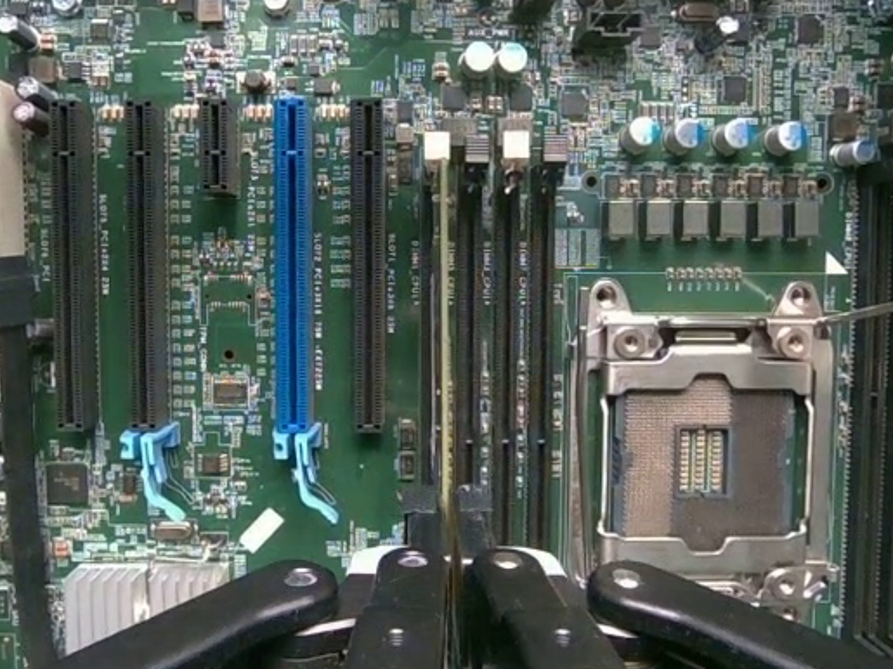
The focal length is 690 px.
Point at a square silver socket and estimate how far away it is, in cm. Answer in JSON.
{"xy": [708, 456], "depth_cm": 19.6}
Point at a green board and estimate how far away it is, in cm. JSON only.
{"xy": [231, 274], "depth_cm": 19.6}
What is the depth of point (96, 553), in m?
0.199
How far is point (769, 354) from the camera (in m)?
0.195
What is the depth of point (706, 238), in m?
0.196
